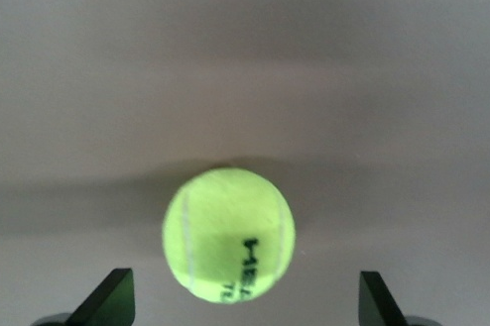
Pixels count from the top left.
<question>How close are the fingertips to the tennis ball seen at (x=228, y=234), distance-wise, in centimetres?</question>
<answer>2.1</answer>
